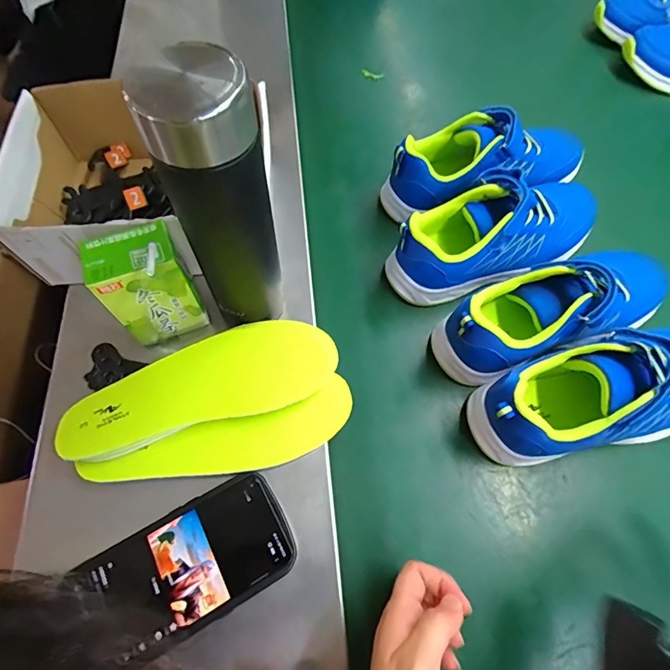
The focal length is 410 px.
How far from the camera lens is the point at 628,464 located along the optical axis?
14.53 inches

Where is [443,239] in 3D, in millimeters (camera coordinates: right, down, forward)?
(118, -104, 447)

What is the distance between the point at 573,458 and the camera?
367mm

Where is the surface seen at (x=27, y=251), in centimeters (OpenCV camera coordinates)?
(-27.0, -7.3, 36.1)

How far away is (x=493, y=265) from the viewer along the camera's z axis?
411 mm

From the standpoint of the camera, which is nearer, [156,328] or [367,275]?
[156,328]

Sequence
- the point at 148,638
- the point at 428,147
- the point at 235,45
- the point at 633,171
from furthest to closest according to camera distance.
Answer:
1. the point at 235,45
2. the point at 633,171
3. the point at 428,147
4. the point at 148,638

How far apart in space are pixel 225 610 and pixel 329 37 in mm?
756

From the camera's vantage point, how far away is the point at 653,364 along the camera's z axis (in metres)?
0.33

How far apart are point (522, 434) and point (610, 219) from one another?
386 millimetres

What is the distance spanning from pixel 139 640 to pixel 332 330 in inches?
11.59

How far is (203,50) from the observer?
0.22m

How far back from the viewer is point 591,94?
624 millimetres

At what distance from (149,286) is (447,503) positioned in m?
0.30

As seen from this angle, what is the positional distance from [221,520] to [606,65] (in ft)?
2.58

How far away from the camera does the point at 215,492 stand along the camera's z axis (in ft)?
1.06

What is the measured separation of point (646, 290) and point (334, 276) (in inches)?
11.63

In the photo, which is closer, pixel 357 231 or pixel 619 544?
pixel 619 544

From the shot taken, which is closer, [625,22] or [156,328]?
[156,328]

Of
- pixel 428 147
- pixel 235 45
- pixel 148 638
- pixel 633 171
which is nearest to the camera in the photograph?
pixel 148 638

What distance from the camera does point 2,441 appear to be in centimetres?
65.9

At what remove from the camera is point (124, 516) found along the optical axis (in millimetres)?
319

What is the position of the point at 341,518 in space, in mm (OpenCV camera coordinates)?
(6, 149, 333)
